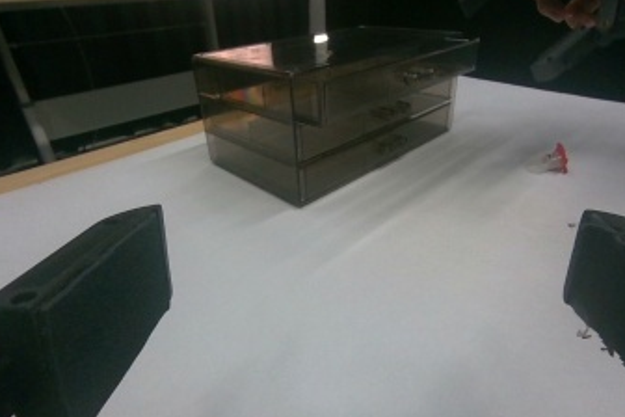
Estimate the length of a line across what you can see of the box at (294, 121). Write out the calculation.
True span: about 26.3 cm
Edges: (206, 137), (453, 95)
Span in the image = sqrt((453 - 206)^2 + (137 - 95)^2) = 251 px
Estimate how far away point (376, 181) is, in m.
0.362
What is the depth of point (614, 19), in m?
0.260
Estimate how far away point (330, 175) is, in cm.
33.8
